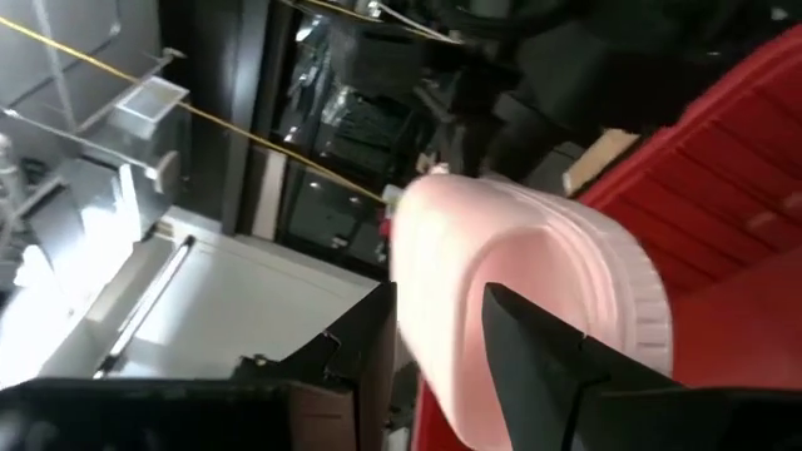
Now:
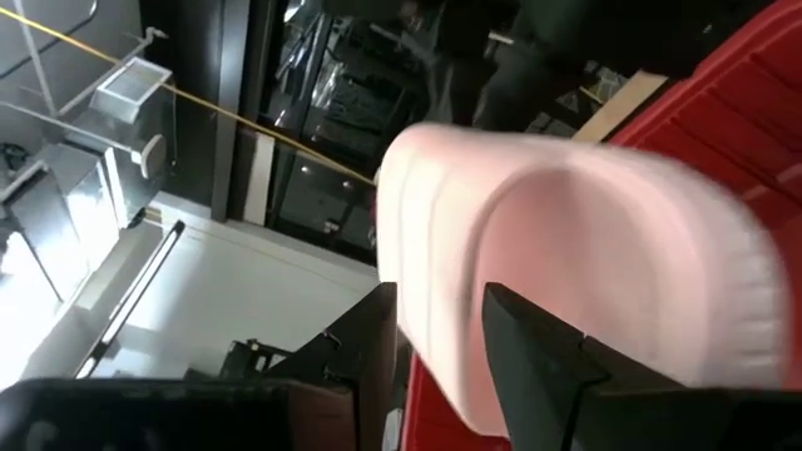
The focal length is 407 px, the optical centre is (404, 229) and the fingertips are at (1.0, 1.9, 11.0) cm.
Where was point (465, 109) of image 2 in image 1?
[474, 161]
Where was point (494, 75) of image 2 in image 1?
[501, 130]
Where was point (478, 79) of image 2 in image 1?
[486, 136]
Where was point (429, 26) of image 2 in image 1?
[443, 87]
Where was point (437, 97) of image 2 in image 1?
[448, 143]
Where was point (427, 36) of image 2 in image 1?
[442, 96]
